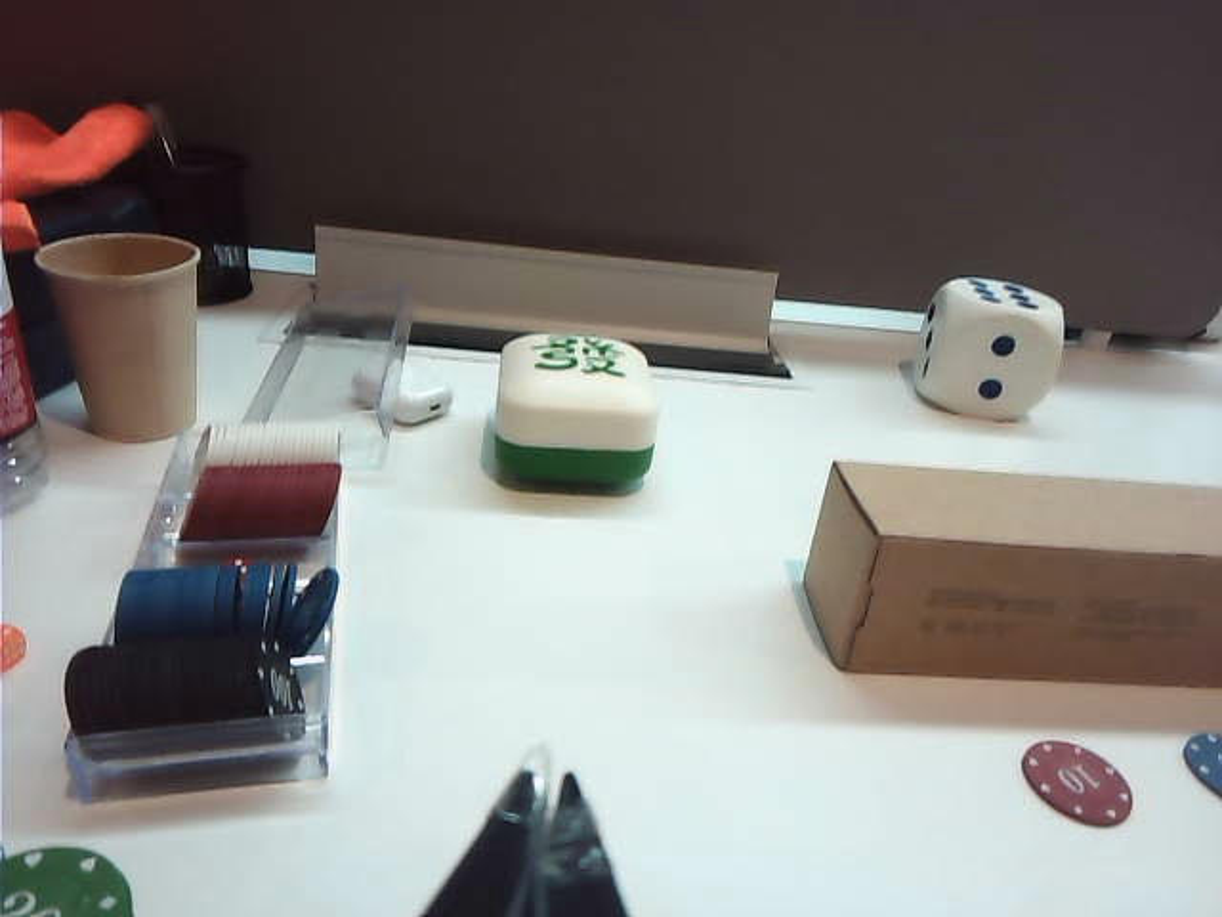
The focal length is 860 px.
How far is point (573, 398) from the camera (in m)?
0.446
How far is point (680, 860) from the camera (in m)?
0.277
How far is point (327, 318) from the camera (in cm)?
65.0
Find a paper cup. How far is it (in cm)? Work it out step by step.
Position in the image: (119, 335)
Opposite edges: (118, 234), (118, 440)
Size in the image = 440 - 234 = 206 px
Actual size: about 11.0 cm
Distance = focal length * actual size / size in the image = 860 * 11.0 / 206 = 45.9 cm
